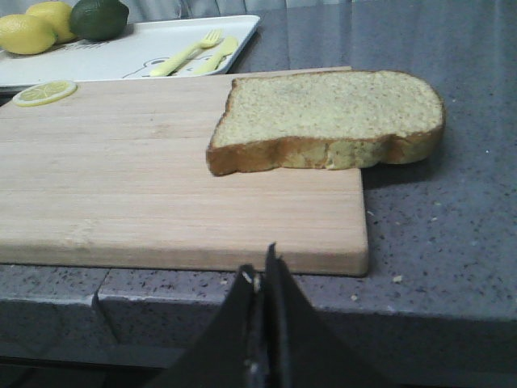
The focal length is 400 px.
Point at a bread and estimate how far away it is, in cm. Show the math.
Pixel: (340, 119)
Endpoints: (216, 125), (444, 114)
Size in the image = sqrt((444 - 216)^2 + (125 - 114)^2) = 228 px
True size: about 13.8 cm
Distance from the camera = focal length * true size / size in the image = 400 * 13.8 / 228 = 24.2 cm
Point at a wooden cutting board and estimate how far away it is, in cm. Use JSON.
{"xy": [108, 185], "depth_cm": 24.3}
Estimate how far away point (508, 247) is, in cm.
18.8
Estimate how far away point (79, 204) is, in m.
0.229
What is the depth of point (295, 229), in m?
0.191
